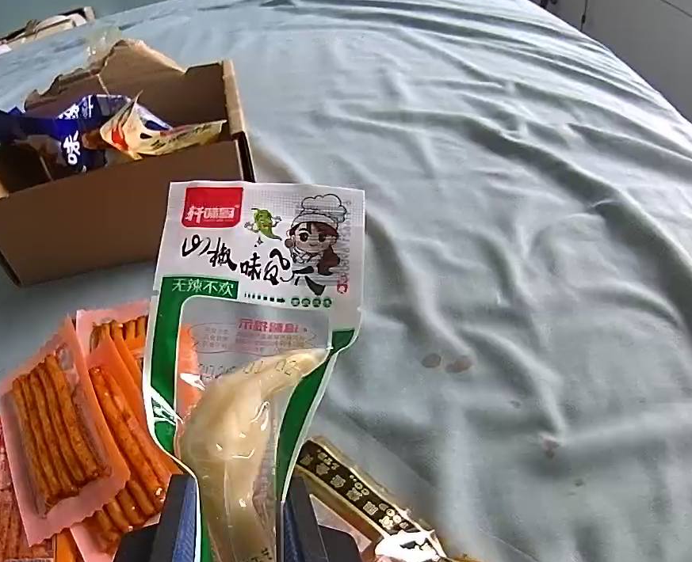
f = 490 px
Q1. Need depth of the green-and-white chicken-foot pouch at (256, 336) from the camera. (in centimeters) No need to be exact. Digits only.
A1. 13

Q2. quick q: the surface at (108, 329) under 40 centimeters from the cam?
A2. yes

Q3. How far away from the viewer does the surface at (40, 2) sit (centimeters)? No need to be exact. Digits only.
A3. 141

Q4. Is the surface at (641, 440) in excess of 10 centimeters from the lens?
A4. yes

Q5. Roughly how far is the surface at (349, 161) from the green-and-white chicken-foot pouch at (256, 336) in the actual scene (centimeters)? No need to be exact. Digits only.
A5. 26

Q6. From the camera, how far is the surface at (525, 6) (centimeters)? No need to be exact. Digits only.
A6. 76

